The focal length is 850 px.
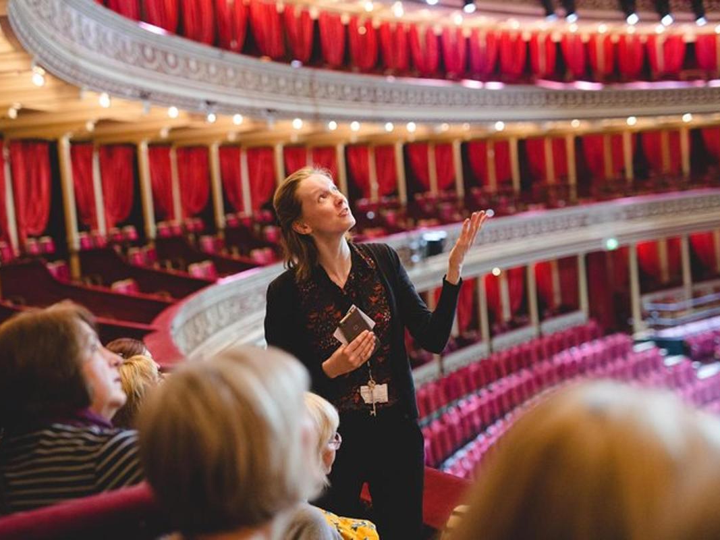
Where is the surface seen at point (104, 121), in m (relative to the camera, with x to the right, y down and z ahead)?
(-3.35, -1.96, 11.18)

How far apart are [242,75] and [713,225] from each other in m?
13.0

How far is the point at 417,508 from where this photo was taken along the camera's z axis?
2.29m

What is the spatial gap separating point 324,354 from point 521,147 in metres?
19.6

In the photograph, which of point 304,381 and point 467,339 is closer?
point 304,381

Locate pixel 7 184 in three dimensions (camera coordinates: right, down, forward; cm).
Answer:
(-426, -103, 1025)

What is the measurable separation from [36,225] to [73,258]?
107 centimetres

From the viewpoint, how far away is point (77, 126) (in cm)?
1013

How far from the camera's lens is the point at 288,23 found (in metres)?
16.2

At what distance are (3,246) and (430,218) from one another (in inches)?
344

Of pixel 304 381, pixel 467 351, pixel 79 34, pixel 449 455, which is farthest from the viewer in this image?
pixel 467 351

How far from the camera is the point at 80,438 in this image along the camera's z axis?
1.58m

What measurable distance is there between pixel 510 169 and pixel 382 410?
1913 centimetres

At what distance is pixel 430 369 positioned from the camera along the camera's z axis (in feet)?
50.3

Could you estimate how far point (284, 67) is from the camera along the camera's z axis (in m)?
12.3

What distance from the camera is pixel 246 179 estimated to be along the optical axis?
604 inches

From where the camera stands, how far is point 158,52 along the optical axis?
9.36 m

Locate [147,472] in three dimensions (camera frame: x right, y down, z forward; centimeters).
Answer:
(-28, 26, 111)

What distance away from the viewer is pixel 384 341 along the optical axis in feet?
7.75

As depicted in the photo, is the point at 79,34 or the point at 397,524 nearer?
the point at 397,524

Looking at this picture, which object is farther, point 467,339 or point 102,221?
point 467,339

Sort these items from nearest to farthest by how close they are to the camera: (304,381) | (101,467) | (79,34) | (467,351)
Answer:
1. (304,381)
2. (101,467)
3. (79,34)
4. (467,351)

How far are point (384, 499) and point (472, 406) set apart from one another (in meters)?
9.49
